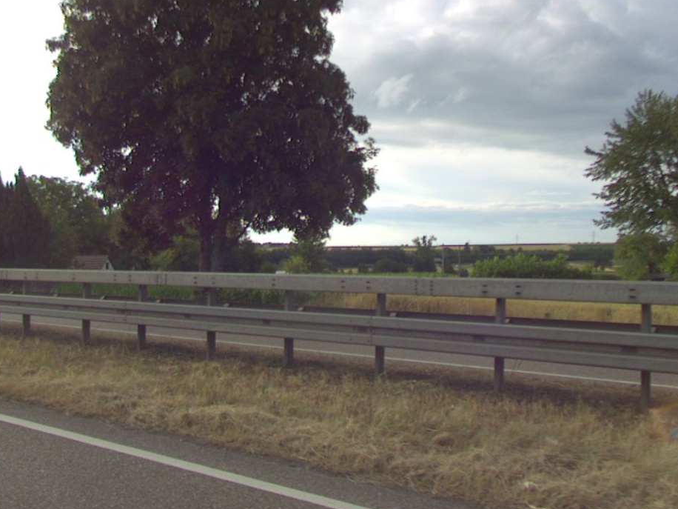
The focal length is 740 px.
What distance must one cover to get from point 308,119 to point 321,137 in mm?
692

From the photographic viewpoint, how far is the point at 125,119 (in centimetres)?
2571

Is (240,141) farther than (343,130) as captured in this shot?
No

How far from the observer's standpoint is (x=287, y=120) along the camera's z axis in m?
22.8

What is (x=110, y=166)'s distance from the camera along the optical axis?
1071 inches

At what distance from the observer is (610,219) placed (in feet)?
190

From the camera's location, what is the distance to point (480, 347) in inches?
291

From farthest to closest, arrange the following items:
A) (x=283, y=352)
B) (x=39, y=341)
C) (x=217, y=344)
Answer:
(x=39, y=341) > (x=217, y=344) > (x=283, y=352)

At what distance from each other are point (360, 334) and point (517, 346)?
1.68m

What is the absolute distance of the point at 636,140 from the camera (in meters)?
55.5

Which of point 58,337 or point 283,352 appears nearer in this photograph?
point 283,352

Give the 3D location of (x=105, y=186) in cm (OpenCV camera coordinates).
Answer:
(-860, -241, 2619)

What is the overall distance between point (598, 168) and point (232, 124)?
42.2 meters

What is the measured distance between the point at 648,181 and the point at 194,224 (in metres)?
37.2

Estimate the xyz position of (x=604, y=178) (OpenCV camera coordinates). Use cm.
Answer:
(1922, -548, 5745)

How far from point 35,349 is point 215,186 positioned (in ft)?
47.1

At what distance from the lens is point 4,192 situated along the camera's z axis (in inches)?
1785

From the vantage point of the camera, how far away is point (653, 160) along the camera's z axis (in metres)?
52.4

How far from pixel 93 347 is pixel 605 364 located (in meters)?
7.46

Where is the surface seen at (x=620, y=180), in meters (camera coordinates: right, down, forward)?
(19.56, -5.12, 55.26)

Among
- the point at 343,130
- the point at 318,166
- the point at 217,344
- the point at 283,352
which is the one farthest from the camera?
the point at 343,130

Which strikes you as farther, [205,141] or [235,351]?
[205,141]

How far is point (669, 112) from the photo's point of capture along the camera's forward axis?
192 feet
